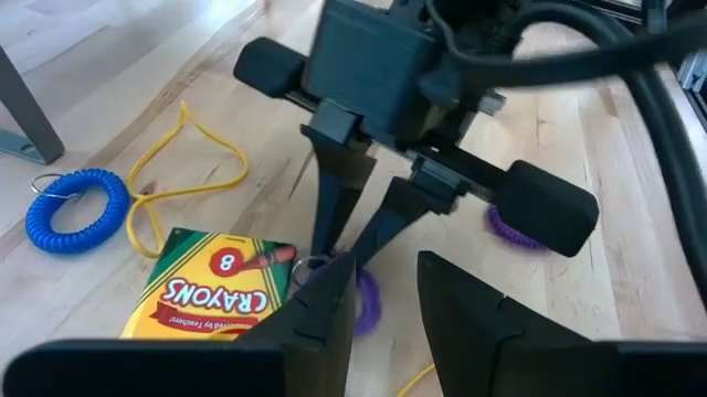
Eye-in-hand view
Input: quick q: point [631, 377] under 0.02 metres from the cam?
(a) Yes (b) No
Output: (b)
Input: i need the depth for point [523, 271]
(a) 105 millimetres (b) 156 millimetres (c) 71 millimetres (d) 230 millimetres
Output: (d)
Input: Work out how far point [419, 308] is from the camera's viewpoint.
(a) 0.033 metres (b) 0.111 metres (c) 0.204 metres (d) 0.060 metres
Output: (c)
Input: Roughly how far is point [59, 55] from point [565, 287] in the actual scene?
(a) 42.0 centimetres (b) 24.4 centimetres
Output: (a)
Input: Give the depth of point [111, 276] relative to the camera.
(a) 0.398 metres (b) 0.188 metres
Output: (b)
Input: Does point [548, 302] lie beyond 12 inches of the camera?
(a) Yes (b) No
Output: (b)
